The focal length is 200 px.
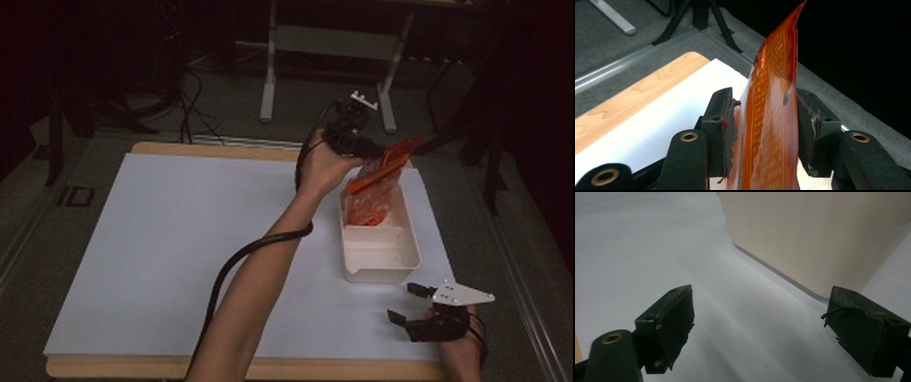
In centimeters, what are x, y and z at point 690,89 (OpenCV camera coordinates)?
(-9.9, -1.0, 38.3)

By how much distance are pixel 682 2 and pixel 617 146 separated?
4.095 feet

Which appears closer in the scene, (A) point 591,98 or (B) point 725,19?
(A) point 591,98

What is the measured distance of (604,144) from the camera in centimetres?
29.4

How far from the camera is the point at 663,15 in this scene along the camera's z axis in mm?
1465

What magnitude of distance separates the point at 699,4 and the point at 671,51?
0.36 metres

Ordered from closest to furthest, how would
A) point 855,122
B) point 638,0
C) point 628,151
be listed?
point 628,151, point 855,122, point 638,0

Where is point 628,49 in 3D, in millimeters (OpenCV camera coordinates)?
(-687, -276, 1211)

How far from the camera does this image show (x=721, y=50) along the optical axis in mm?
1392

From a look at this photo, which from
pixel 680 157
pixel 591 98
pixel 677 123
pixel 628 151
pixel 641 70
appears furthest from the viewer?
pixel 641 70

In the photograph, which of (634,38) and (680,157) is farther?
(634,38)

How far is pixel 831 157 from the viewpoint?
0.08 metres

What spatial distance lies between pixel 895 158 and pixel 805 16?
3.177 feet

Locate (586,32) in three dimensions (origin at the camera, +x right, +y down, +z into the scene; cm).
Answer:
(-95.0, -37.8, 121.9)

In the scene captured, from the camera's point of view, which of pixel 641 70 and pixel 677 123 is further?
pixel 641 70

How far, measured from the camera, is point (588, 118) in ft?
1.08

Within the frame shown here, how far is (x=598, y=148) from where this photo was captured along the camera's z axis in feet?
0.95

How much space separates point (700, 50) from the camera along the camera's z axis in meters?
1.35

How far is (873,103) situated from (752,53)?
80.8 cm

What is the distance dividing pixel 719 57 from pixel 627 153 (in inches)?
43.34

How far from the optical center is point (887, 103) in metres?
1.07

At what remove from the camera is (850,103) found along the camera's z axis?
1341mm

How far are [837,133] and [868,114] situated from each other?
4.838ft
